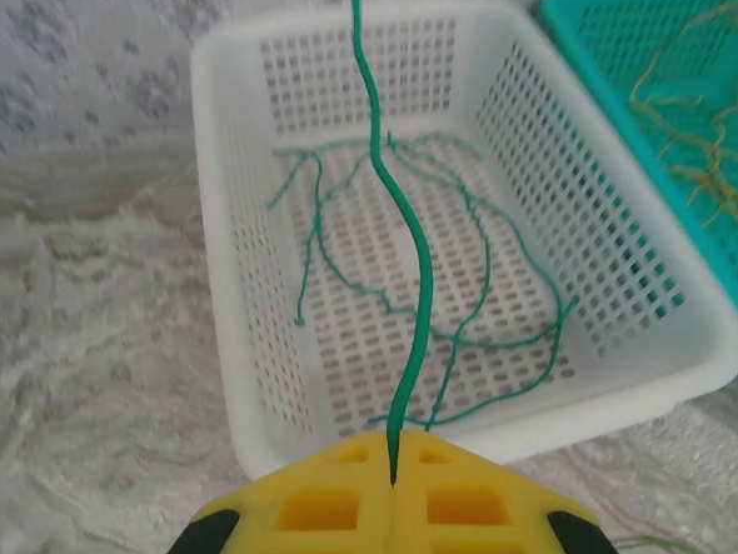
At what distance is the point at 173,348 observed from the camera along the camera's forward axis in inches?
13.80

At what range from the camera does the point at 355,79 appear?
42.2 centimetres

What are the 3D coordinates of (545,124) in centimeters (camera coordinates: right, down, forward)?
(13.3, -11.5, 36.4)

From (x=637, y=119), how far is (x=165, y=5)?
1.426 ft

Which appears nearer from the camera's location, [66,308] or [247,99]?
[66,308]

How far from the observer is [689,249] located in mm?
271

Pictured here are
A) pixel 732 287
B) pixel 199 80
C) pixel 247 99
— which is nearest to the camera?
pixel 732 287

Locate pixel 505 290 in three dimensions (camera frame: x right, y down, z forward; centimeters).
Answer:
(10.4, 1.0, 36.9)

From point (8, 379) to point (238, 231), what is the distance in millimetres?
197

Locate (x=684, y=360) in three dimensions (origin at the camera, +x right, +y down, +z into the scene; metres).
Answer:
(0.169, 0.045, 0.255)

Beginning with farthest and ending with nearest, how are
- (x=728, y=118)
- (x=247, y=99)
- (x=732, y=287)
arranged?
1. (x=728, y=118)
2. (x=247, y=99)
3. (x=732, y=287)

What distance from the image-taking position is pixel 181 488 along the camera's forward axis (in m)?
0.303

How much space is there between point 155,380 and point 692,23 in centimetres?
55.9

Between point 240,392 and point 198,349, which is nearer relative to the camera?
point 240,392

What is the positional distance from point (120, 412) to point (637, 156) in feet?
1.238

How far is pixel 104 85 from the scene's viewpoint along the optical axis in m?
0.423

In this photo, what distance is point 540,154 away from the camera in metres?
0.372

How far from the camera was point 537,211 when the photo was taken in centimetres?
38.1

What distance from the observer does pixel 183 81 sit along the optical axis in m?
0.433

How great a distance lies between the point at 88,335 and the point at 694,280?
1.290 feet

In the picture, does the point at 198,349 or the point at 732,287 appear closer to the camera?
the point at 732,287

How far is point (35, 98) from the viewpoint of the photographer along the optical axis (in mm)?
423

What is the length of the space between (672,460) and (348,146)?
13.72 inches
